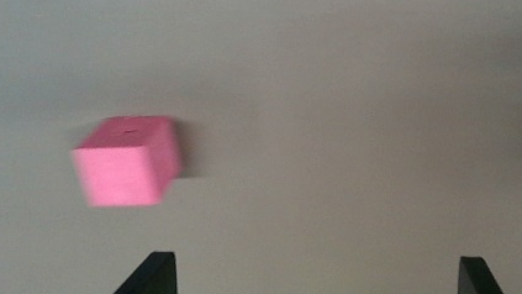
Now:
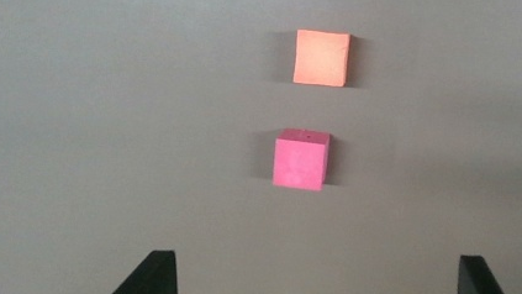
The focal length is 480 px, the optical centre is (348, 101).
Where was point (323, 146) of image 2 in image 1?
[146, 146]
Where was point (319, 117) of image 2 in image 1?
[147, 97]
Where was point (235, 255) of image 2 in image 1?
[103, 269]
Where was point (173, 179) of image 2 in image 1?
out of view
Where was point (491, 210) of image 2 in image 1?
[406, 178]
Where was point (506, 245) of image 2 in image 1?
[432, 214]
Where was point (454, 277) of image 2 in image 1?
[374, 257]
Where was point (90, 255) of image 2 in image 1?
out of view
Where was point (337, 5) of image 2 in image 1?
out of view
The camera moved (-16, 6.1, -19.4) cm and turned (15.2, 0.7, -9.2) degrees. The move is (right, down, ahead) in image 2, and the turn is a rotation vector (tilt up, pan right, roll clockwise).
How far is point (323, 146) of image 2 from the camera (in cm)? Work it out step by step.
In image 1: (146, 146)
Lens distortion: small
Corrected for the turn = (146, 146) rotated by (-15.2, -0.7, 9.2) degrees = (113, 244)
Disparity in x = 113 - 323 = -210 px
Pixels from centre = 113 - 348 = -235 px
Depth = (focal length × move right - pixels from centre × move ahead) / disparity = (480 × (-16) - (-235) × (-19.4)) / (-210) = (-7680 - 4559) / (-210) = -12239 / (-210) = 58.3 cm
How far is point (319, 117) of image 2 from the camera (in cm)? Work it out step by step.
In image 1: (147, 97)
Lens distortion: small
Corrected for the turn = (147, 97) rotated by (-15.2, -0.7, 9.2) degrees = (128, 193)
Disparity in x = 128 - 319 = -191 px
Pixels from centre = 128 - 348 = -220 px
Depth = (focal length × move right - pixels from centre × move ahead) / disparity = (480 × (-16) - (-220) × (-19.4)) / (-191) = (-7680 - 4268) / (-191) = -11948 / (-191) = 62.6 cm
